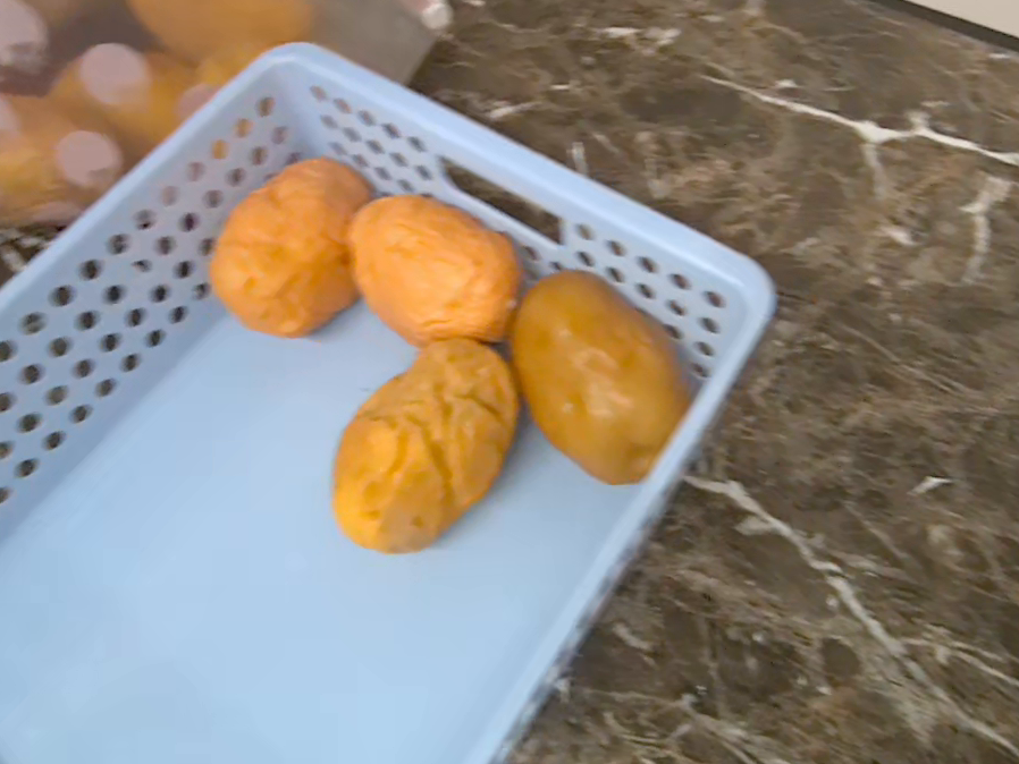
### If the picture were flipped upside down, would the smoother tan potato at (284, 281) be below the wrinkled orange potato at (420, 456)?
Yes

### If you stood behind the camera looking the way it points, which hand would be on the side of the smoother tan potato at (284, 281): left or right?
Left

